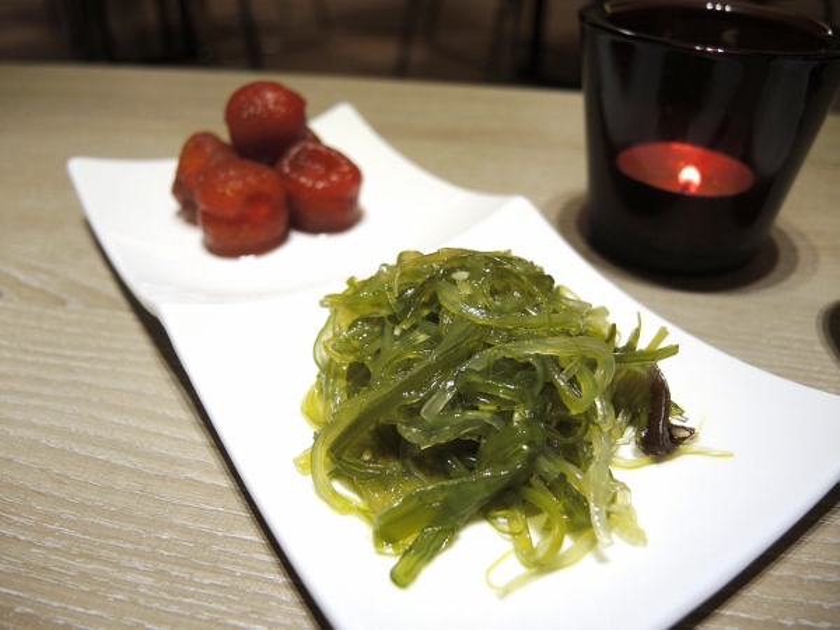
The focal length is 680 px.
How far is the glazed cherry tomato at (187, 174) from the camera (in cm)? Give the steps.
Edge pixels: (228, 143), (183, 216)
Physical size ≈ 2.6 cm
Apparent size = √((228 − 183)² + (216 − 143)²) = 86 px
Depth = focal length × physical size ÷ apparent size = 680 × 2.6 ÷ 86 = 20.6 cm
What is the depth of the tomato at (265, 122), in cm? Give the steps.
Edge pixels: (267, 80), (267, 164)
Physical size ≈ 2.5 cm
Apparent size = 164 − 80 = 84 px
Depth = focal length × physical size ÷ apparent size = 680 × 2.5 ÷ 84 = 20.2 cm
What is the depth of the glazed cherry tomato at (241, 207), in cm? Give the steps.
Edge pixels: (237, 157), (237, 257)
Physical size ≈ 2.7 cm
Apparent size = 257 − 157 = 100 px
Depth = focal length × physical size ÷ apparent size = 680 × 2.7 ÷ 100 = 18.4 cm
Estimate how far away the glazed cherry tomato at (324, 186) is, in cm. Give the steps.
Edge pixels: (318, 142), (318, 233)
Physical size ≈ 2.7 cm
Apparent size = 233 − 142 = 91 px
Depth = focal length × physical size ÷ apparent size = 680 × 2.7 ÷ 91 = 20.2 cm
